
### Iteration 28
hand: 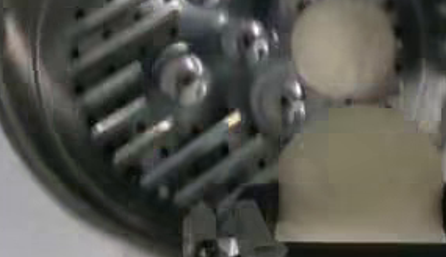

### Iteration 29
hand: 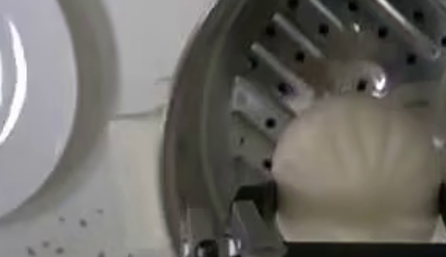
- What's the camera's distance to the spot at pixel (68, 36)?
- approximately 49 cm
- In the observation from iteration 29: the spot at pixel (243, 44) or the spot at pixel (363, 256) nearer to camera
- the spot at pixel (363, 256)
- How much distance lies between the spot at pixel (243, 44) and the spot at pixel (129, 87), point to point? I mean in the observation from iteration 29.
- approximately 21 cm
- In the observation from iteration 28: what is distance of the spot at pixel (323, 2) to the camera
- approximately 36 cm
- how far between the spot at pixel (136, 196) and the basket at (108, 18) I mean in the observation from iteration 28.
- approximately 13 cm
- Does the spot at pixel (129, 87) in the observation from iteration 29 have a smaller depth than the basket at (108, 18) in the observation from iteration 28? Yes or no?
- no
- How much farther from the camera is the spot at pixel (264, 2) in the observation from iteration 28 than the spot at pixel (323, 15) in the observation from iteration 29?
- 7 cm
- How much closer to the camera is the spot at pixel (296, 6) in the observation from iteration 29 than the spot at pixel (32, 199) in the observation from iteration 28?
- 20 cm
